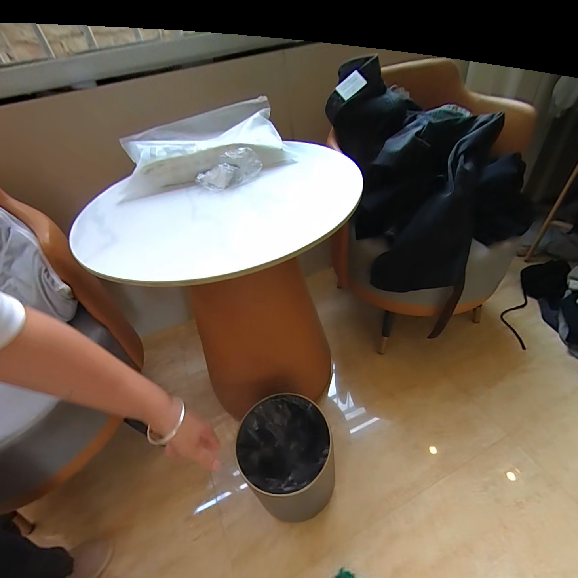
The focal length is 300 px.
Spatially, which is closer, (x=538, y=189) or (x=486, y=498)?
(x=486, y=498)

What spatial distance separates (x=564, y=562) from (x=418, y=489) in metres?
0.304

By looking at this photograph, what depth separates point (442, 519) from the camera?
0.726m

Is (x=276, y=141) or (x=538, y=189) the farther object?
(x=538, y=189)

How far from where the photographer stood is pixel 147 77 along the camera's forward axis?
952mm

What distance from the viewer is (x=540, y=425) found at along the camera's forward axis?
84.9 cm

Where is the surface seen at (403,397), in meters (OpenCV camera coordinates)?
(0.364, 0.347, 0.953)

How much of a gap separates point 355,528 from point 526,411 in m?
0.600

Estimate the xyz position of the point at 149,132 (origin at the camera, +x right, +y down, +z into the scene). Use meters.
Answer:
(-0.360, -0.405, 0.772)

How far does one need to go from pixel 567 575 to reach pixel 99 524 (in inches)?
44.75

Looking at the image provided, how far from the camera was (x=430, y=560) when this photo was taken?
67.4 cm

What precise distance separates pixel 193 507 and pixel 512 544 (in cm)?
78.1

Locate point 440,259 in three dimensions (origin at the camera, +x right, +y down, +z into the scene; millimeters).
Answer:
(361, -70, 713)

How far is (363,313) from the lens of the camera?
1023mm

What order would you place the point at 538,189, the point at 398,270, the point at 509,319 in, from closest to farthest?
1. the point at 398,270
2. the point at 509,319
3. the point at 538,189

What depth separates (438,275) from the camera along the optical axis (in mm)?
728

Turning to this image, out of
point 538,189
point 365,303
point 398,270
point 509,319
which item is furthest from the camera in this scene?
point 538,189

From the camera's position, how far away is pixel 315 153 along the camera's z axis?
719 millimetres

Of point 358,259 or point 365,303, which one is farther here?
point 365,303

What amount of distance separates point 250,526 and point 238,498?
2.73 inches

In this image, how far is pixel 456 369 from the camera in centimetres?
99.6

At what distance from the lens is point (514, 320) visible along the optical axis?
1.130 m

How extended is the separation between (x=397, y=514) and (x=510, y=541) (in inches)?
9.71
